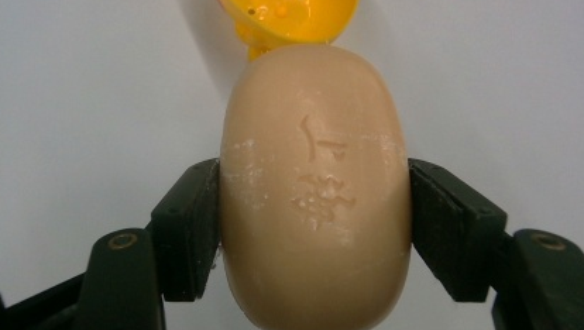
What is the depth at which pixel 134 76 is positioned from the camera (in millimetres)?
184

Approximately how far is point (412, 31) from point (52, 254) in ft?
0.828

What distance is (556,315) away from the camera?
47 mm

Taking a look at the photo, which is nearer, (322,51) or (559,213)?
(322,51)

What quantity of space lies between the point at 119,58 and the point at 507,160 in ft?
0.810

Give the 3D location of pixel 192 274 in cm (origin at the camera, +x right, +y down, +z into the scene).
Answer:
(-2.2, 2.4, 6.8)

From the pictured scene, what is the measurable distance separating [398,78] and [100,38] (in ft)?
0.624

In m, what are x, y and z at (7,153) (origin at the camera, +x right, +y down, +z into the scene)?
(-0.156, -0.007, 0.166)

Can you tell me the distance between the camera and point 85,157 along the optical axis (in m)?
0.169

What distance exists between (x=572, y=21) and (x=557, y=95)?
6.5 cm

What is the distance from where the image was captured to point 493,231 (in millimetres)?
66

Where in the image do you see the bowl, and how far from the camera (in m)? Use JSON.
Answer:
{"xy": [289, 17], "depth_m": 0.145}

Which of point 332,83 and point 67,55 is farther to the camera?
point 67,55

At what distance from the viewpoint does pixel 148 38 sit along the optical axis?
0.631 feet

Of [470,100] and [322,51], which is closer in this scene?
[322,51]

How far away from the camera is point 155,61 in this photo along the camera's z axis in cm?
18.8

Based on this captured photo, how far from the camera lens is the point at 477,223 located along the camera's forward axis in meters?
0.065

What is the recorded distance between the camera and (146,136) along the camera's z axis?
175mm
